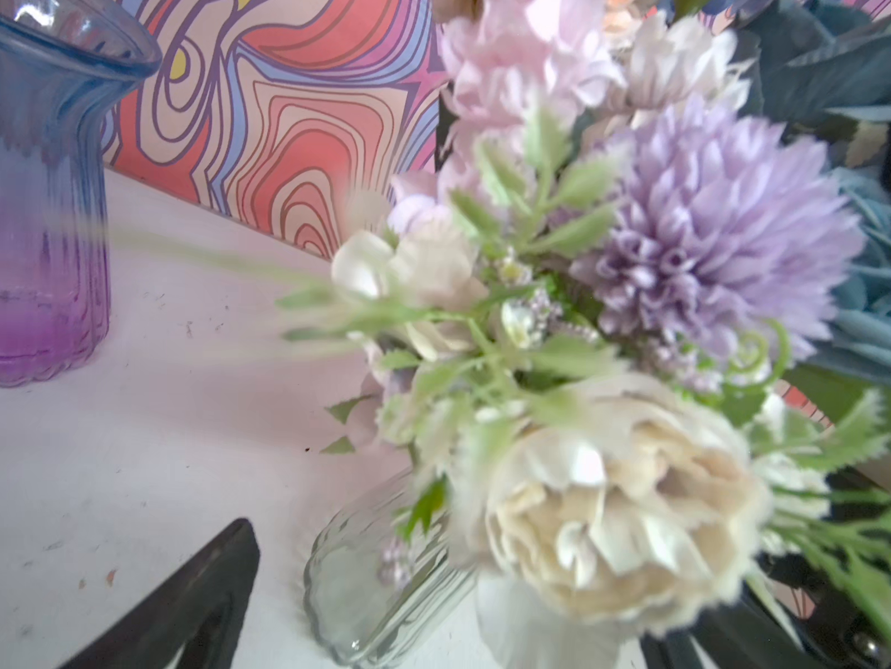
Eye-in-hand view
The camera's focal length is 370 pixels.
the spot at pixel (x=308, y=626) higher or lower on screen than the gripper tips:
lower
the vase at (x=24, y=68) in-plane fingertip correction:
left: 0.168 metres, up: 0.108 metres
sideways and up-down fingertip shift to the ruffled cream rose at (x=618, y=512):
right: 0.027 metres, up: 0.039 metres
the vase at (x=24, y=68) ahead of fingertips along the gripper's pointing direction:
0.119 metres
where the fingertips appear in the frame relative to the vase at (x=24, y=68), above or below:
below
